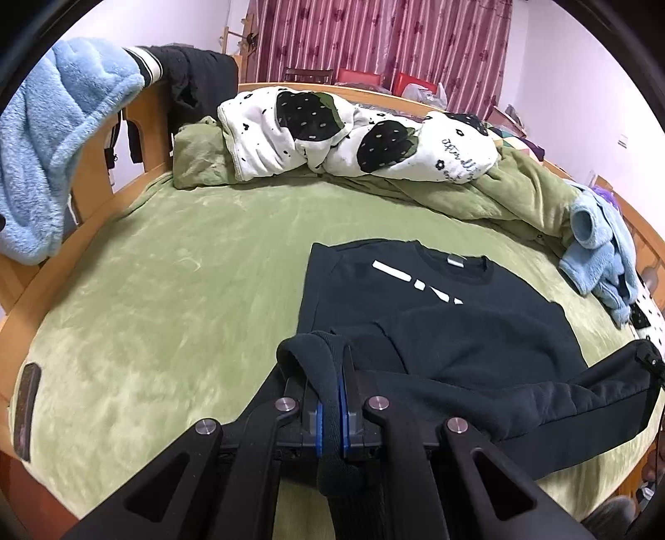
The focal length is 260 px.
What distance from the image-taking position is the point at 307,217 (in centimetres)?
48.8

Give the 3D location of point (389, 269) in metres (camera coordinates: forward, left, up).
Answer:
(0.355, -0.086, 0.027)

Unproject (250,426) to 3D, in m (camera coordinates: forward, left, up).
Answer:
(0.067, 0.024, -0.042)

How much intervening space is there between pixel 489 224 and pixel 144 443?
0.846 meters

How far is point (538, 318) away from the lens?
1.141ft

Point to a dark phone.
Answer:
[25,409]

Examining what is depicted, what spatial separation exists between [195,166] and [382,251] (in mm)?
483

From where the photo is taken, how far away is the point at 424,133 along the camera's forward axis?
1.613 ft

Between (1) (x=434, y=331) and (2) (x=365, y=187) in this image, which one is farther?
(2) (x=365, y=187)

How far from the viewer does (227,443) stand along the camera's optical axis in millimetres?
63

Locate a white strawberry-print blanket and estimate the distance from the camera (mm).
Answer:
(358,136), 540 mm

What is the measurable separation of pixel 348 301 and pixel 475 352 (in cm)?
17.6

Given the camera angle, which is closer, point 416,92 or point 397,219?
point 397,219

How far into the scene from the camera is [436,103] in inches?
51.00

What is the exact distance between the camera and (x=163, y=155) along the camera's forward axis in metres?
0.534

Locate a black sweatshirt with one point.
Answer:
[469,328]

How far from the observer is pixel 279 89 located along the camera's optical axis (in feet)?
1.639

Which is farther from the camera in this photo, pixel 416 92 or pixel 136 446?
pixel 416 92

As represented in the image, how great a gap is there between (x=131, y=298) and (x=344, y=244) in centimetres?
34.7

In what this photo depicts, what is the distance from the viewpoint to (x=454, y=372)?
0.250 m
